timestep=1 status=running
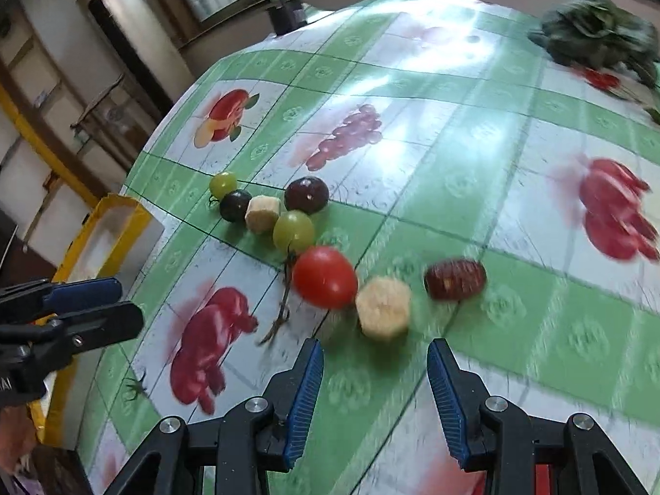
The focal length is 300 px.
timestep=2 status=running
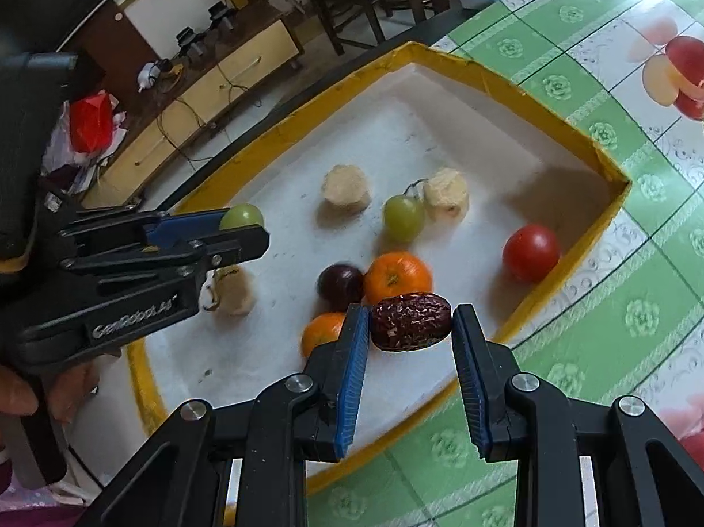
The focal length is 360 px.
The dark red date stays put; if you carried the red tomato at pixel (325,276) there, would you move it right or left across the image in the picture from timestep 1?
Right
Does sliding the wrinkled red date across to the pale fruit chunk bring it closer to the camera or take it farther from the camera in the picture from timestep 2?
Farther
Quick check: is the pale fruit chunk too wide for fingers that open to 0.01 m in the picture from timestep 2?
Yes
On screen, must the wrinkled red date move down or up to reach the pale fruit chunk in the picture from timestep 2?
Up
